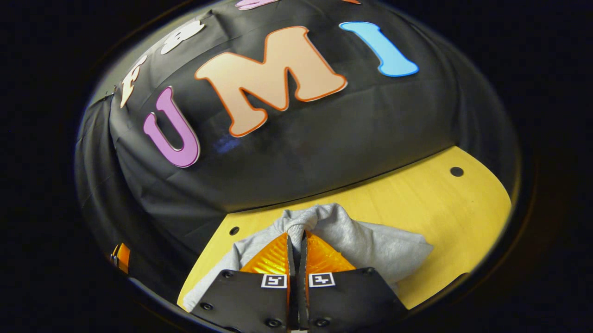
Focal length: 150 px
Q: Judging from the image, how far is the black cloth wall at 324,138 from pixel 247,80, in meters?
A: 0.301 m
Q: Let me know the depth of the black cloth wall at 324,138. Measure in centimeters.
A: 42.8 cm
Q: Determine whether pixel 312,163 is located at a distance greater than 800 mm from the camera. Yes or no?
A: no
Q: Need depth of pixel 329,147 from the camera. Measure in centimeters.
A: 44.2 cm
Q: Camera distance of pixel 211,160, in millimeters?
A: 468 mm
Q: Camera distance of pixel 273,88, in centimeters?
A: 34.4 cm
